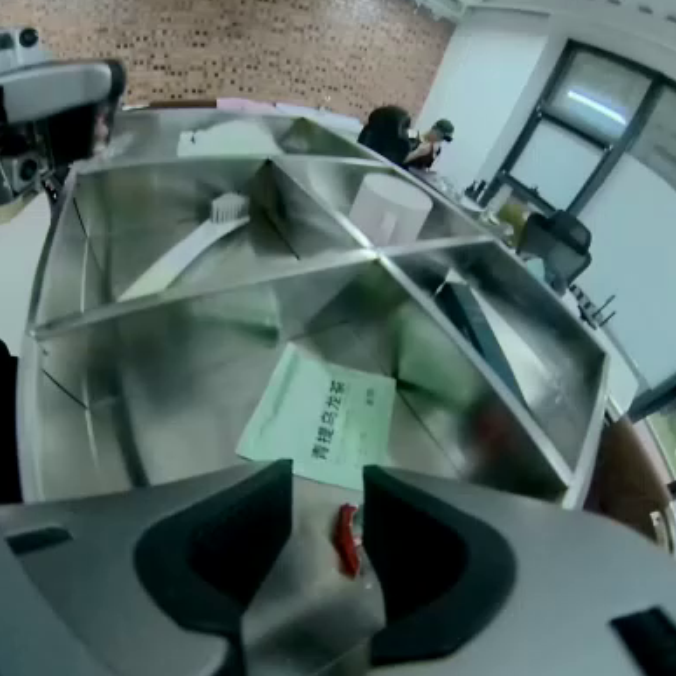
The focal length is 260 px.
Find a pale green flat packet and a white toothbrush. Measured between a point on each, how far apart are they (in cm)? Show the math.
Pale green flat packet: pixel (318, 416), depth ≈ 16.5 cm
White toothbrush: pixel (194, 241), depth ≈ 22.8 cm
Difference across the image ≈ 18.5 cm
Depth difference = 22.8 - 16.5 = 6.3 cm
Straight-line distance = √(difference across the image² + depth difference²) = √(18.5² + 6.3²) = 19.5 cm
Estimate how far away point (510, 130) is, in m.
1.808
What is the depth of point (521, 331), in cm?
28.8
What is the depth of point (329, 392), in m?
0.178
